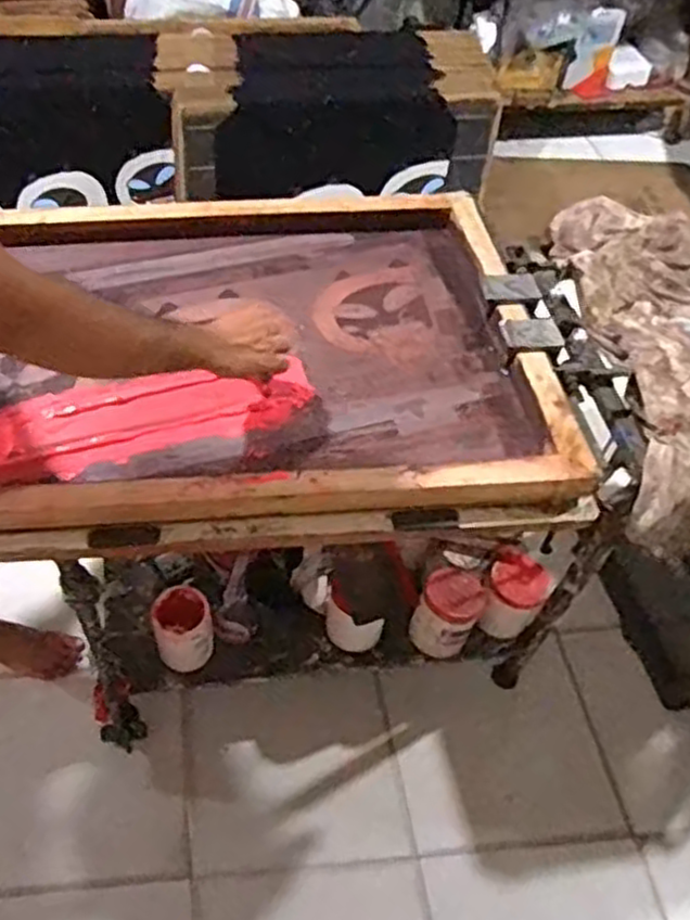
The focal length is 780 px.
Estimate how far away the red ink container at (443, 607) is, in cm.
136.8
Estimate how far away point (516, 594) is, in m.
1.34
